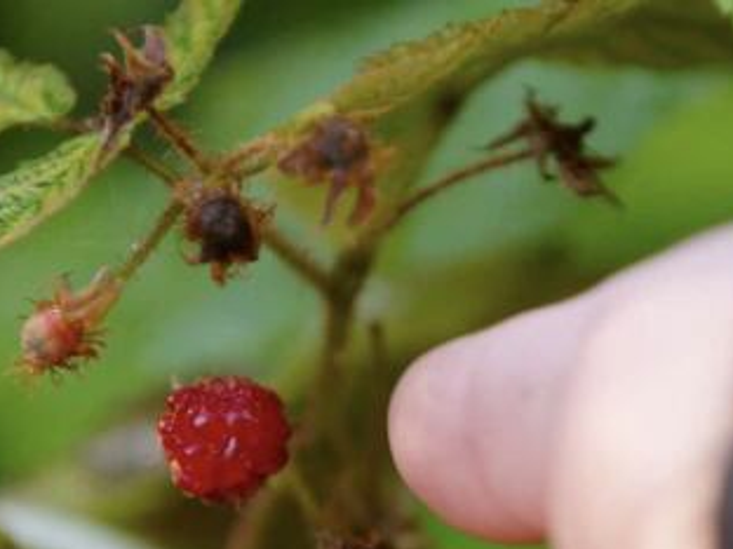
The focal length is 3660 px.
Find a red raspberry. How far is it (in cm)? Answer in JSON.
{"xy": [224, 437], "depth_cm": 45.4}
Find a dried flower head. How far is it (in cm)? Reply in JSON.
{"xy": [560, 148], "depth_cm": 45.8}
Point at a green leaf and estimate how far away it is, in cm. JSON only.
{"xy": [3, 207], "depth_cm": 42.6}
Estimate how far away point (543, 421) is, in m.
0.42
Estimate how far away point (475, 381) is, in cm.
42.6
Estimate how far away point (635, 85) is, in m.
0.53
